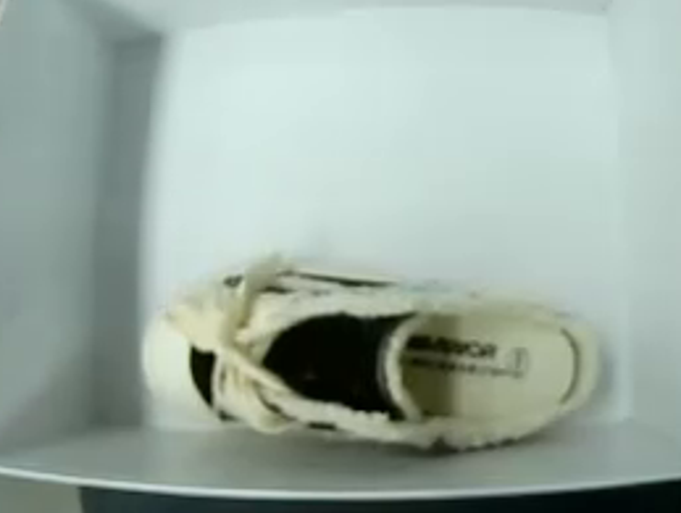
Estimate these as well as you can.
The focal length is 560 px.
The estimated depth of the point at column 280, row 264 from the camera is 34 centimetres.
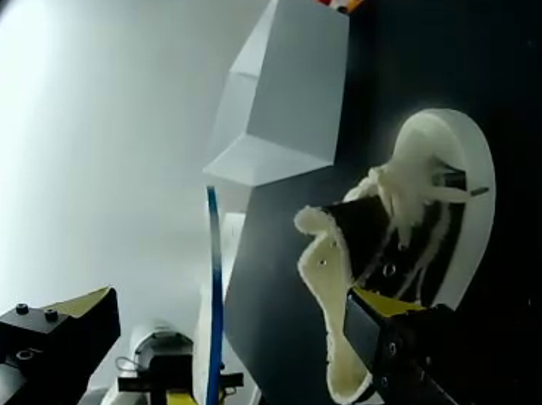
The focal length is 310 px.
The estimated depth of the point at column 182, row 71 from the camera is 155 centimetres.
